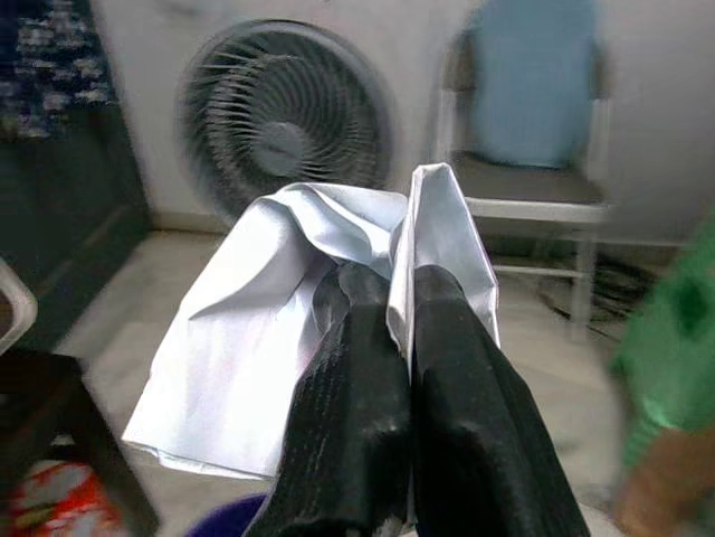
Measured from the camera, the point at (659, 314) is ninety-one centimetres away.
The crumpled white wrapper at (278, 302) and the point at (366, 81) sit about forty-two centimetres from each other.
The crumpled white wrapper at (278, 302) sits twelve centimetres from the camera.
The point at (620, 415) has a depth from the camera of ninety-seven centimetres.
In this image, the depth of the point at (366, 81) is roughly forty-eight centimetres.
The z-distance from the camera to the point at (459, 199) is ten centimetres.
